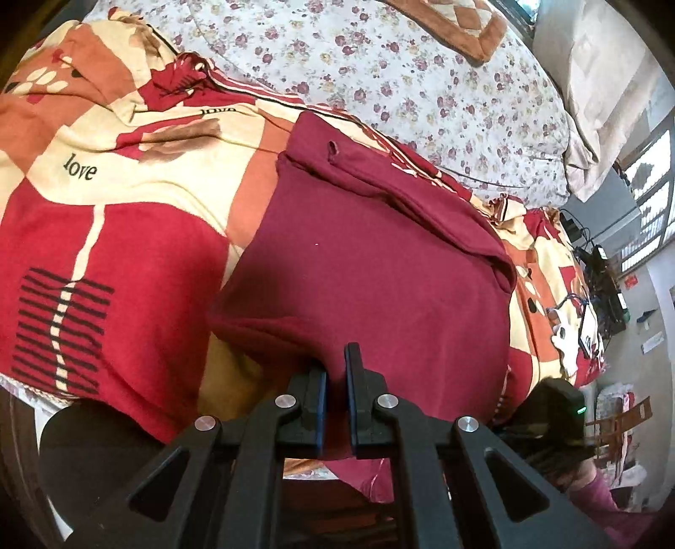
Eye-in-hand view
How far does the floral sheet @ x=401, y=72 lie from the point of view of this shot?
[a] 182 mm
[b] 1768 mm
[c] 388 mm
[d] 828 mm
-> [c]
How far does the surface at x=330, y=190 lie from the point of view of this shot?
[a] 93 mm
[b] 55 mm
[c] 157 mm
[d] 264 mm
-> [d]
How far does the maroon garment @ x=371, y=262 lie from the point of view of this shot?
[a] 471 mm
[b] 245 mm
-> [b]
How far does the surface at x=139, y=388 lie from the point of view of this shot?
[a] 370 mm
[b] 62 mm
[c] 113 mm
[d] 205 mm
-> [c]
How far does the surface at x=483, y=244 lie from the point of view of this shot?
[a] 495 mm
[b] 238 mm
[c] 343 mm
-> [c]
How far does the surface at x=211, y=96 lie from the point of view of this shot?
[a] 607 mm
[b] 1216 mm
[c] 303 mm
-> [c]
